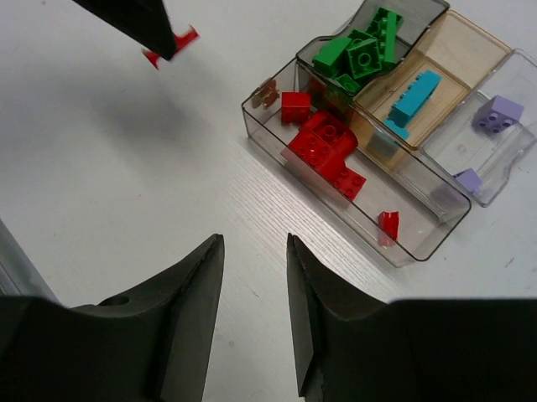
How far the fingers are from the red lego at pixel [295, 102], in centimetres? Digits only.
24.9
